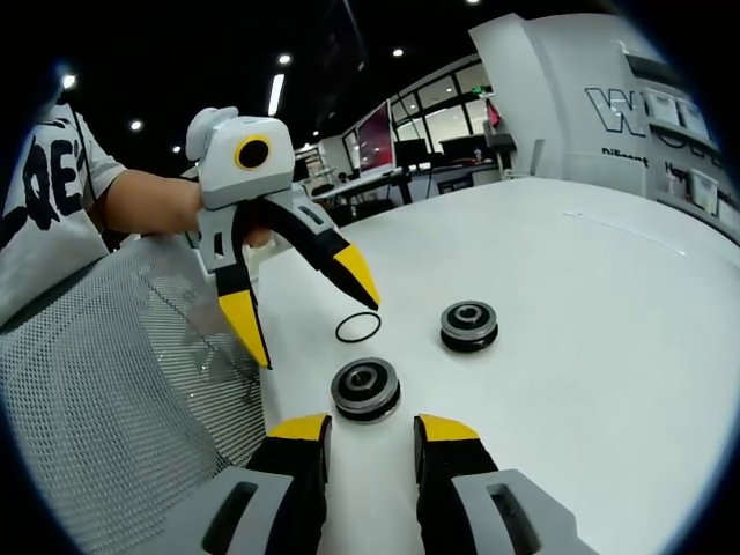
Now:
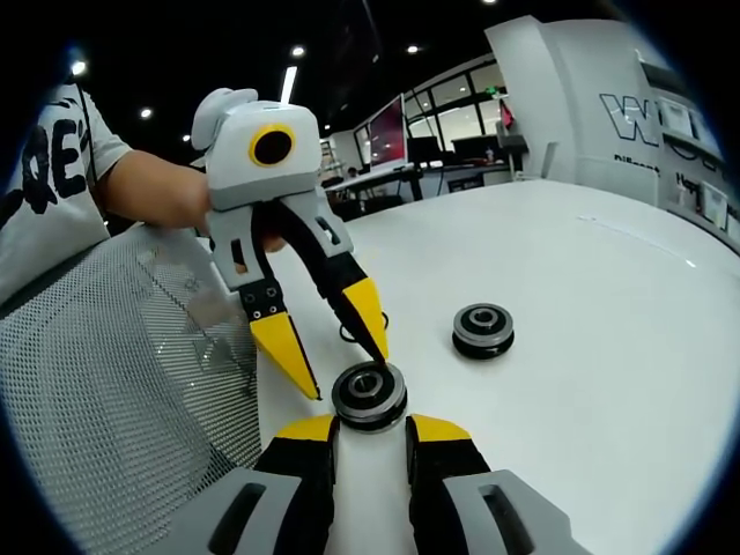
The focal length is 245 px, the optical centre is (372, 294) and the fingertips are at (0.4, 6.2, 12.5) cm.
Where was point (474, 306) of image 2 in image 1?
[460, 304]
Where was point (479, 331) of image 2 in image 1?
[464, 326]
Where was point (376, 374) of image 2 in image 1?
[370, 369]
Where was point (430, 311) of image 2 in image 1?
[420, 310]
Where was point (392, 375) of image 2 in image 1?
[385, 369]
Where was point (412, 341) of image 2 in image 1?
[403, 339]
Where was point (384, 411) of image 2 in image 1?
[379, 402]
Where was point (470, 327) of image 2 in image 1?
[455, 323]
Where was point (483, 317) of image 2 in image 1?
[468, 313]
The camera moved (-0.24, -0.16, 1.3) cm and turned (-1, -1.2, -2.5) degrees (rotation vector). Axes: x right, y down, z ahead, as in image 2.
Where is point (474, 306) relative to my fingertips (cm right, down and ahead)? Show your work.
Match in image 1: (460, 304)
Lens distortion: small
Without the rotation = (460, 304) rotated by (1, 1.2, 2.5) degrees = (465, 304)
Shift in x = 465 - 474 = -9 px, too small to triangulate
Depth by eye ≈ 16.6 cm
Right of the camera ≈ 7.4 cm
Down from the camera ≈ 0.9 cm
From the fingertips = (right, down, depth) - fingertips = (7.4, 0.9, 16.6) - (0.4, 6.2, 12.5) = (7.0, -5.3, 4.1) cm
Is that point where the fingertips would close? no
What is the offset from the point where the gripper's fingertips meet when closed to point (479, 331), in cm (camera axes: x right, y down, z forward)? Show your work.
Match in image 1: (464, 326)
Lens distortion: too large to triangulate
Depth by eye ≈ 14.4 cm
Right of the camera ≈ 6.8 cm
Down from the camera ≈ 2.3 cm
From the fingertips = (right, down, depth) - fingertips = (6.8, 2.3, 14.4) - (0.4, 6.2, 12.5) = (6.4, -3.9, 1.9) cm
Is that point where the fingertips would close? no
